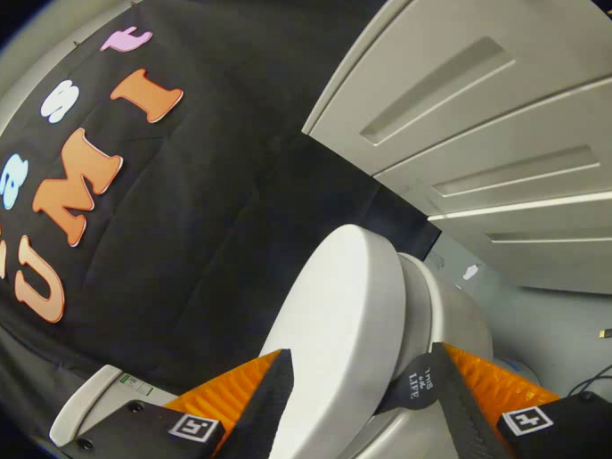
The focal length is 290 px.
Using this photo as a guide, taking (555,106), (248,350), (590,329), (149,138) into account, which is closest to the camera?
(555,106)

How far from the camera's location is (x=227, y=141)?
0.920m

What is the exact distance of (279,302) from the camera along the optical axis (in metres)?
1.008

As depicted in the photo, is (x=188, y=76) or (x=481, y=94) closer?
(x=481, y=94)

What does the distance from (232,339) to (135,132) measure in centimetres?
91.5

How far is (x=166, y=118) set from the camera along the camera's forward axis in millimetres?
870

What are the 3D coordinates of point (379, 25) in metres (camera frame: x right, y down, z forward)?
(0.043, -0.173, 0.158)

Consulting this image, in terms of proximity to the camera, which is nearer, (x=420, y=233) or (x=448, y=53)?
(x=448, y=53)

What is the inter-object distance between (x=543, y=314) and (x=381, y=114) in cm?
45.1

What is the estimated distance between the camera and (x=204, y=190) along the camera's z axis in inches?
36.11

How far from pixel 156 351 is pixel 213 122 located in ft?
3.206

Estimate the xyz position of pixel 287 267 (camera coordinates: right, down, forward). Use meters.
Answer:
(-0.067, 0.150, 1.002)

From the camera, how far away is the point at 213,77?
88.4cm

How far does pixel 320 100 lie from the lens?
11.81 inches

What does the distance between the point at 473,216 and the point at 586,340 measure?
0.306 meters

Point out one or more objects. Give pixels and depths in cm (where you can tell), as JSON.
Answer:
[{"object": "white toilet lid", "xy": [335, 326]}, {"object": "grey drawer cabinet", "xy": [494, 130], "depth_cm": 17.9}, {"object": "small round black sticker", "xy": [412, 381]}, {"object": "black cloth wall", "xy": [209, 192], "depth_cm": 92.3}]

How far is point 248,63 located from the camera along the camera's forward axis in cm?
89.5

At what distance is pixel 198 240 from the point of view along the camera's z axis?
3.040ft
